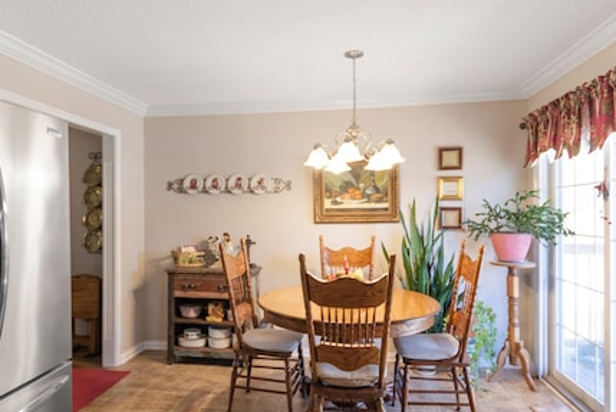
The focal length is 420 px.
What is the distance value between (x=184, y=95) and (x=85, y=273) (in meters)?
2.04

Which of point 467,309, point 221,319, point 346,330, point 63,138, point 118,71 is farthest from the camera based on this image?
point 221,319

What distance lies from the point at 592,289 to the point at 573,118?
44.6 inches

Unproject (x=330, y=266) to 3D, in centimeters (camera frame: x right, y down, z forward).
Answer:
(19, 51, 360)

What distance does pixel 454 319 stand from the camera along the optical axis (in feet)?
9.59

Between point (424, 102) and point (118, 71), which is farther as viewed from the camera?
point (424, 102)

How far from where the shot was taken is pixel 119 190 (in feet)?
12.1

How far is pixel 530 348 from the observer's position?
3.65 metres

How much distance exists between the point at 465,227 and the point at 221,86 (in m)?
2.42

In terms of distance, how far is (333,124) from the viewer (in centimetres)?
394

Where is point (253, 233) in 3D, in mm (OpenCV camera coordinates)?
(-528, 261, 4003)

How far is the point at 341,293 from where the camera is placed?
1974 millimetres

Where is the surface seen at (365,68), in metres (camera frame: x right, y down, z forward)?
(0.40, -0.98, 3.05)

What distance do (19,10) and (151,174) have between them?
7.05 ft

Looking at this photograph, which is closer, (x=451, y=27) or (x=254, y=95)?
(x=451, y=27)

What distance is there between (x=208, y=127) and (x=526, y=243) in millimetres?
2908

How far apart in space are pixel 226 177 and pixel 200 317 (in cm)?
133

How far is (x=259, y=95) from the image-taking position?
12.2ft

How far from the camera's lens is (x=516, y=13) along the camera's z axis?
2.28 meters

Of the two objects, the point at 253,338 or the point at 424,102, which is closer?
the point at 253,338

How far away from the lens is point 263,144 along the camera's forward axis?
4013mm

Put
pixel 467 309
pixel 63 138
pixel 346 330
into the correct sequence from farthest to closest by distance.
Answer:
1. pixel 467 309
2. pixel 346 330
3. pixel 63 138

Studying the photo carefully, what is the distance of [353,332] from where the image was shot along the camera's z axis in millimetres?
2094
